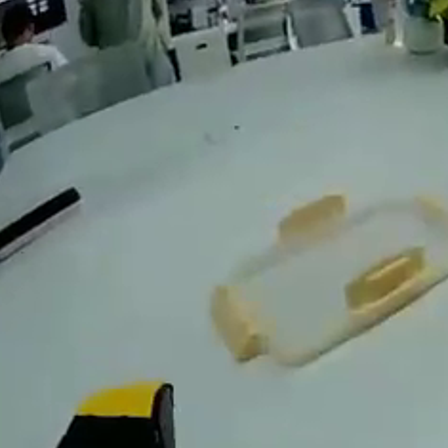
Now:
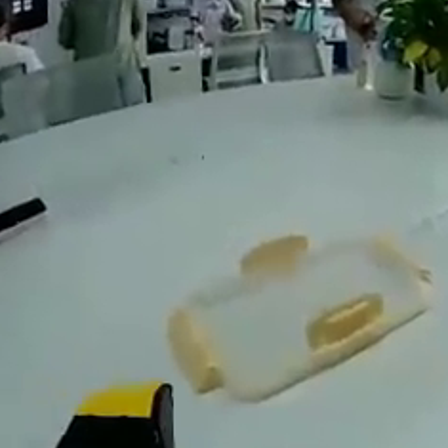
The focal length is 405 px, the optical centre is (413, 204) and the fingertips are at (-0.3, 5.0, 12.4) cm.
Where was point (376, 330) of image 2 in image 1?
[418, 286]
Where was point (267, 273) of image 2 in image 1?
[306, 238]
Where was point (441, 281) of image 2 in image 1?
out of view
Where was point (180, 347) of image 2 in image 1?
[221, 320]
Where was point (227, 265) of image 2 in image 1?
[266, 235]
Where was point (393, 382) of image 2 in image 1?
[436, 338]
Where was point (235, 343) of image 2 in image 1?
[276, 310]
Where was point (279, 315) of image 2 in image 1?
[318, 278]
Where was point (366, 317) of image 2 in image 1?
[407, 273]
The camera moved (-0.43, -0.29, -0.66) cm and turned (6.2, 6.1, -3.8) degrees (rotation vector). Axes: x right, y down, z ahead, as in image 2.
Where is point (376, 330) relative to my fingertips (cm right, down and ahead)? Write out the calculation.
Same point in image 1: (418, 286)
Lens distortion: small
With the camera's turn undone = (418, 286) rotated by (-6.2, -6.1, 3.8) degrees = (367, 332)
Shift in x = 367 - 376 = -9 px, too small to triangulate
Estimated depth ~ 27.0 cm
Right of the camera ~ -2.6 cm
Down from the camera ~ 8.8 cm
From the fingertips = (right, down, depth) - fingertips = (-2.6, 8.8, 27.0) - (-0.3, 5.0, 12.4) = (-2.3, 3.8, 14.6) cm
Between the fingers? no
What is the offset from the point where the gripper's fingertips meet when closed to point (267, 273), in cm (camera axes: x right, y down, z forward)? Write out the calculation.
Same point in image 1: (306, 238)
Lens distortion: too large to triangulate
Estimated depth ~ 31.6 cm
Right of the camera ~ -12.0 cm
Down from the camera ~ 5.7 cm
From the fingertips = (right, down, depth) - fingertips = (-12.0, 5.7, 31.6) - (-0.3, 5.0, 12.4) = (-11.7, 0.7, 19.2) cm
Between the fingers? no
